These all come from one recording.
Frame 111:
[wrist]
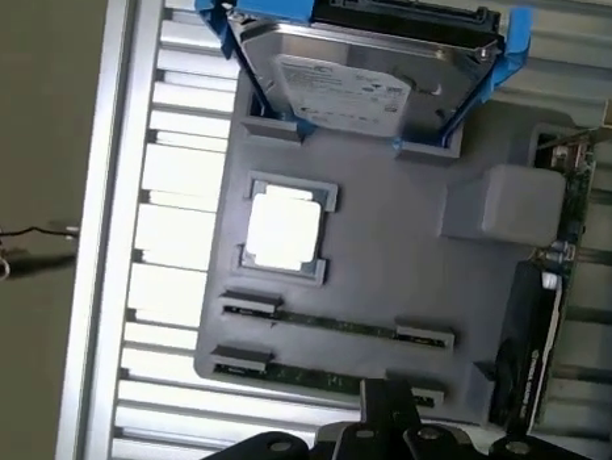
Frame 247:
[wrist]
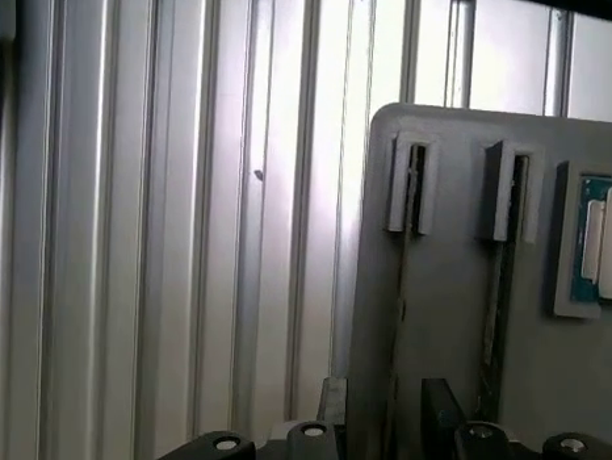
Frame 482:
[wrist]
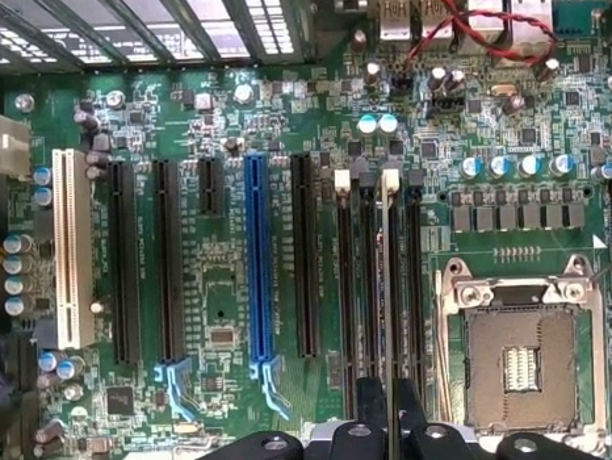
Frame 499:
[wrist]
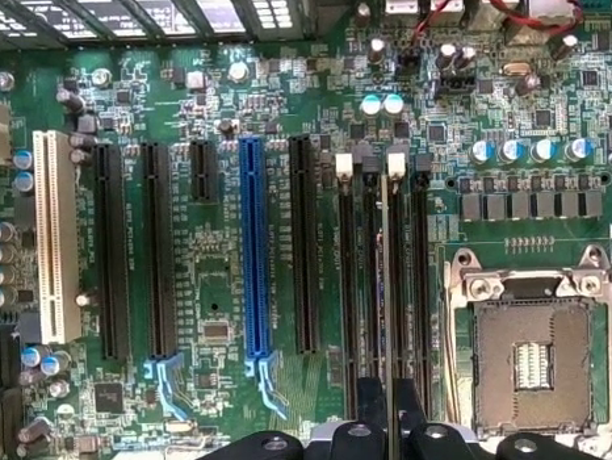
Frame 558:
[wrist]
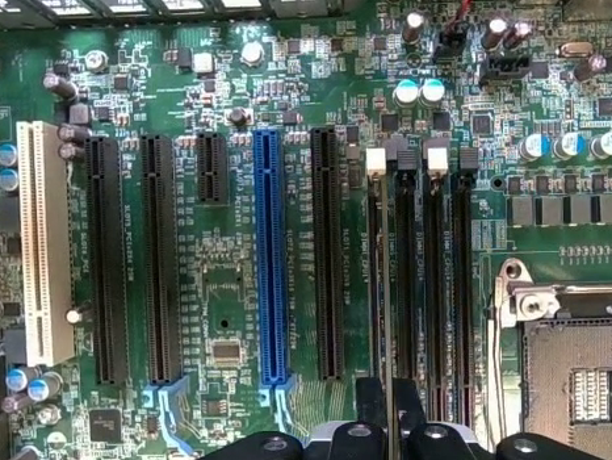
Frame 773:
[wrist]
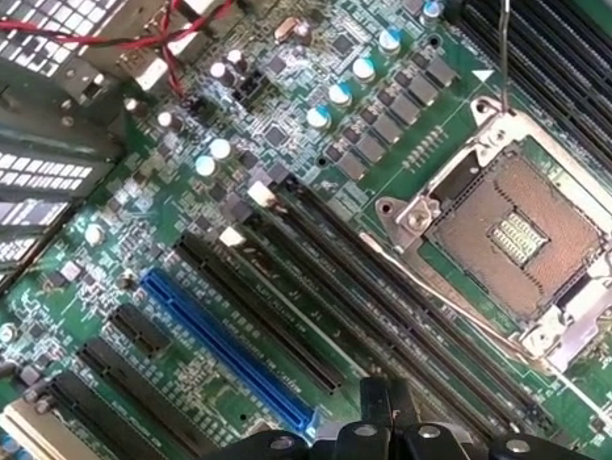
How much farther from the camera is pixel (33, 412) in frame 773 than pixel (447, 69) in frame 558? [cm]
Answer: 3.5
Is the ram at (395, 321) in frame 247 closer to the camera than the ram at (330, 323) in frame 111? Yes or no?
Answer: Yes.
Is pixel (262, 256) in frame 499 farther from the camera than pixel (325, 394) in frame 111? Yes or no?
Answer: No.
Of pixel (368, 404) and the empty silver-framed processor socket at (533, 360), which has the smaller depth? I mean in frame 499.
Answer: pixel (368, 404)
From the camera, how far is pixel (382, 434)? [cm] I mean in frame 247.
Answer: 19.9
